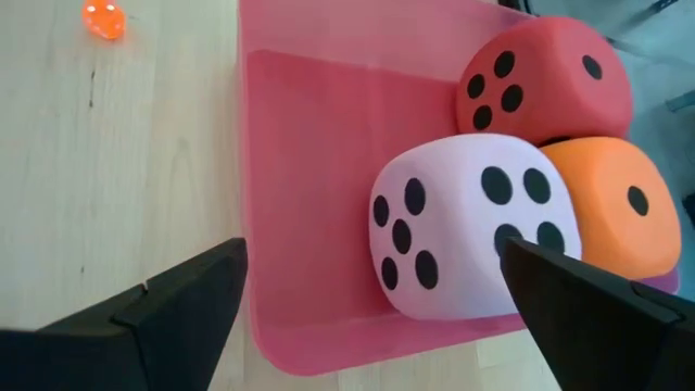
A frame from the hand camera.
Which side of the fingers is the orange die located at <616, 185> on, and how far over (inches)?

right by 5.4 in

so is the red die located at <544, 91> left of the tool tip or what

no

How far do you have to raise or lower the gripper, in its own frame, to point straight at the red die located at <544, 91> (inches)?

up by 1.6 in

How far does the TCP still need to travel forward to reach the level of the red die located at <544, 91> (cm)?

approximately 12.0 cm

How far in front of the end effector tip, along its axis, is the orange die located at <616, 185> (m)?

approximately 0.084 m

